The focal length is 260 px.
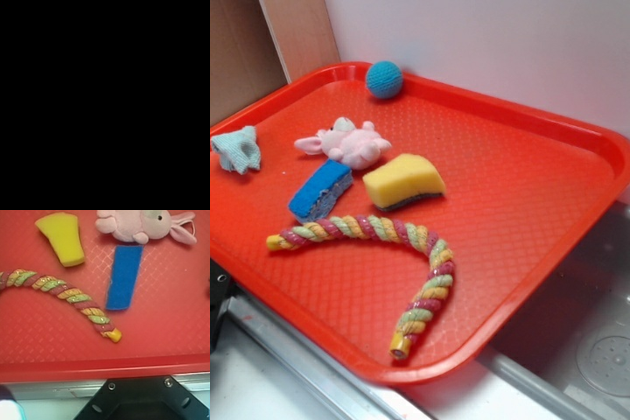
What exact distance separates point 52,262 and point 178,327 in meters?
0.160

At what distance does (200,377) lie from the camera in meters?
0.278

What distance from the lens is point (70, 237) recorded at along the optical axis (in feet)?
0.918

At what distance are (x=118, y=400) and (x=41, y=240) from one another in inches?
7.75

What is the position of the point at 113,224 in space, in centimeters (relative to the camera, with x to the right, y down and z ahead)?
(0.8, -9.7, 27.4)

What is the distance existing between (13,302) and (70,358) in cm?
9.0

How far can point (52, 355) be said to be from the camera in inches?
11.40

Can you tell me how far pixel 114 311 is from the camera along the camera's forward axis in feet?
0.950

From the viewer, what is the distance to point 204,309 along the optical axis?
285 mm

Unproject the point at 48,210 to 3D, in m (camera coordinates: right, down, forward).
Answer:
(-0.066, -0.121, 0.299)

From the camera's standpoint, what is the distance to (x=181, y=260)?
0.289 m

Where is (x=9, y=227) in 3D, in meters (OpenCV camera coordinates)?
(-0.112, -0.101, 0.300)

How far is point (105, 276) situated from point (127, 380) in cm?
11.6

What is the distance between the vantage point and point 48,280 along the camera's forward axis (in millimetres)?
286

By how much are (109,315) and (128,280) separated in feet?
0.146

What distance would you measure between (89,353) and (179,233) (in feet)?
0.547

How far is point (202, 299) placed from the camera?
0.937 ft

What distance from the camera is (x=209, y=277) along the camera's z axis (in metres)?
0.286
